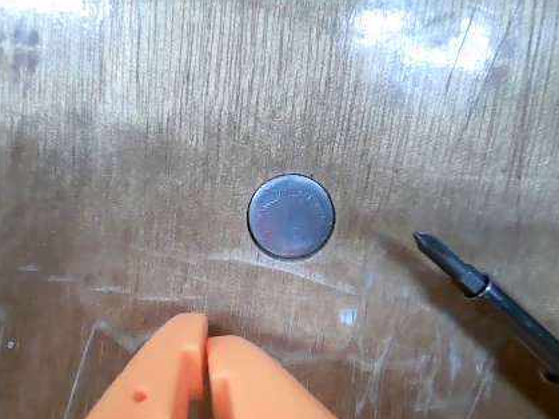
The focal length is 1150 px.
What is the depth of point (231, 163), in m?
0.158
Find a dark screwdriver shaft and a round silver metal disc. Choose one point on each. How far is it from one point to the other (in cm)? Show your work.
Dark screwdriver shaft: at (539, 343), depth ≈ 15.6 cm
Round silver metal disc: at (291, 216), depth ≈ 15.8 cm
Difference in the image plane ≈ 3.8 cm
Depth difference = 15.8 − 15.6 = 0.2 cm
Straight-line distance = √(difference in the image plane² + depth difference²) = √(3.8² + 0.2²) = 3.8 cm
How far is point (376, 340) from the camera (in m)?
0.160
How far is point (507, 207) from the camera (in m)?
0.159
